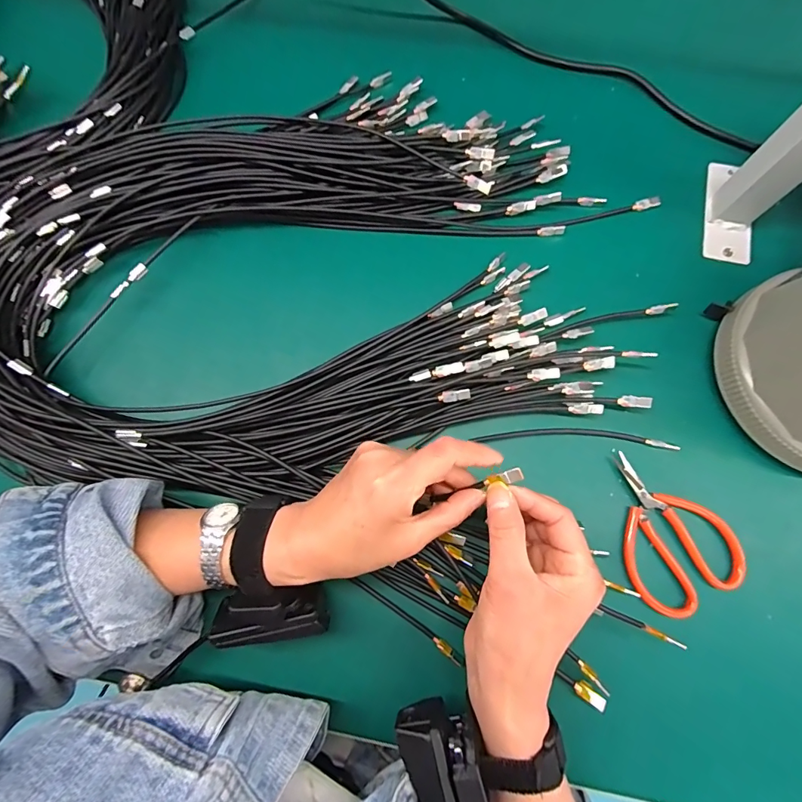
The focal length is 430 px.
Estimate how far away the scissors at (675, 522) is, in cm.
31.6
